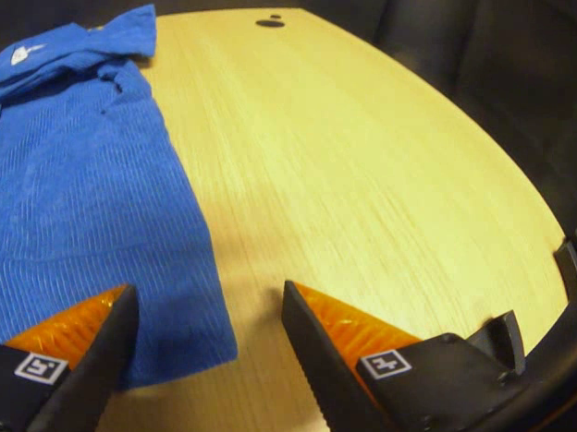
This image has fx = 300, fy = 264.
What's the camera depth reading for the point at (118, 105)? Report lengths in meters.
0.224 m.
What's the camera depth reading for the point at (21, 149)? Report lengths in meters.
0.179 m.
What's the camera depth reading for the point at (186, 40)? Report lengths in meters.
0.357 m.
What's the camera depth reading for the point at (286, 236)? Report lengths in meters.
0.184 m.
